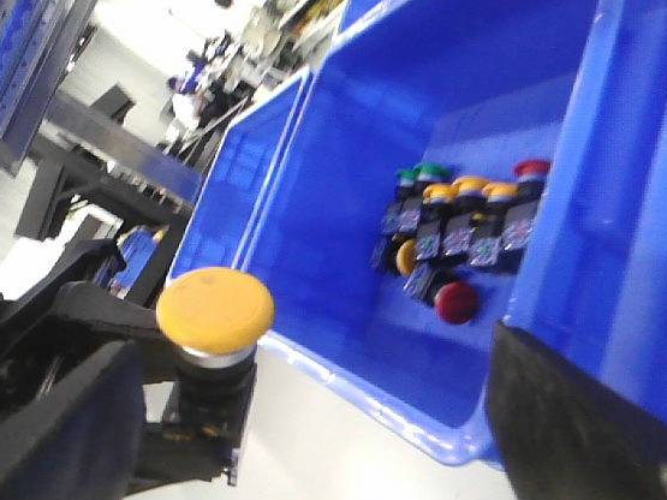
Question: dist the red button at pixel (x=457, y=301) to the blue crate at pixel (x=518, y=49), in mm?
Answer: 224

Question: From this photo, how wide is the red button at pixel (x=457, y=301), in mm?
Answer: 36

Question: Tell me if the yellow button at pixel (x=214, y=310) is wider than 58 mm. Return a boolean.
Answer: false

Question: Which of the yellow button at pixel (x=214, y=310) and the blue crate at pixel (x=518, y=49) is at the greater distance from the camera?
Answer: blue crate

